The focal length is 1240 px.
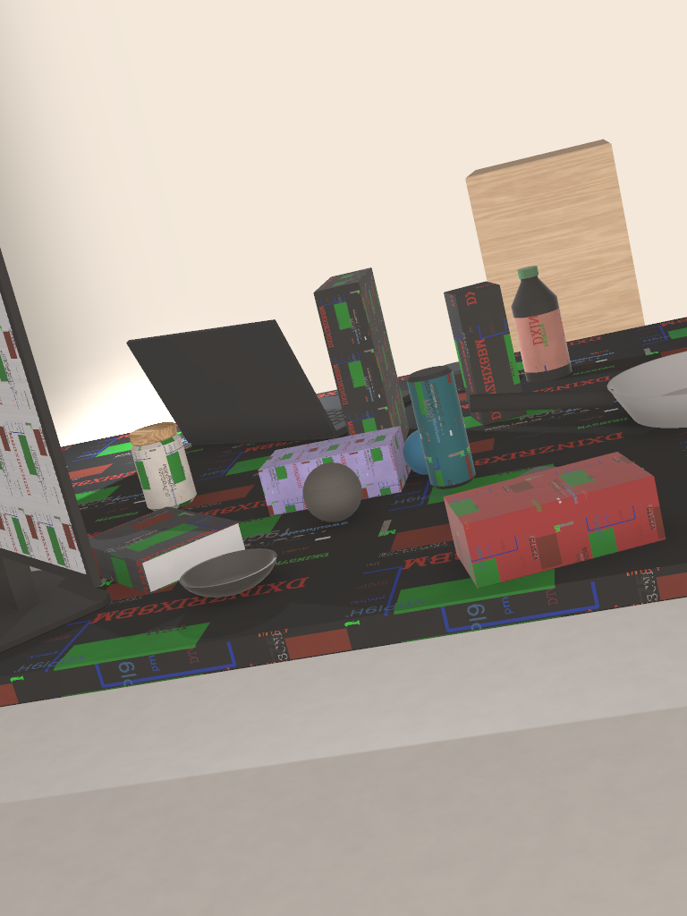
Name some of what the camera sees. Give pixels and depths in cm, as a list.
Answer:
- box (360, 353): 157.1 cm
- ball (332, 492): 135.3 cm

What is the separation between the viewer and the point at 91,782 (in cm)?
307.9

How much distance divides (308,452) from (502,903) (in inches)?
43.82

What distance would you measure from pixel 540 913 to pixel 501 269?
105.15 inches

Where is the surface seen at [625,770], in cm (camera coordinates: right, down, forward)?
(57.8, 64.0, 253.0)

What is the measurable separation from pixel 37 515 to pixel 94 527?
0.504 metres

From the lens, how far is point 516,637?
331.1cm

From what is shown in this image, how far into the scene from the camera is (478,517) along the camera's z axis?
1080 mm

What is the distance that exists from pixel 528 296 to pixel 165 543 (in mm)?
750

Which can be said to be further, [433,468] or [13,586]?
[433,468]

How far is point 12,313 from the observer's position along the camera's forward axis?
1.029 meters

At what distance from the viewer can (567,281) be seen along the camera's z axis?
171.14 inches

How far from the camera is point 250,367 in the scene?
1.802 m

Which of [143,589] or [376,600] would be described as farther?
[143,589]

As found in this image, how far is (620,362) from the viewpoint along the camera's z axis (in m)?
1.845

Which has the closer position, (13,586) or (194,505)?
(13,586)

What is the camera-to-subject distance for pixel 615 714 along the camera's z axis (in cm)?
276.9

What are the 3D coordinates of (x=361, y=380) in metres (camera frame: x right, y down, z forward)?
(0.023, -0.099, 1.580)
